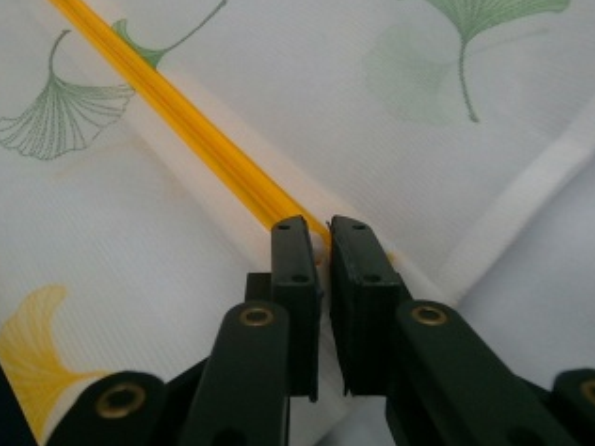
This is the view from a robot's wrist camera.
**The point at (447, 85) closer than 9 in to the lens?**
yep

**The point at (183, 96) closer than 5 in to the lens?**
nope

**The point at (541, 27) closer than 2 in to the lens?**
nope

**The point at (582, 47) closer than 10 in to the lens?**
yep

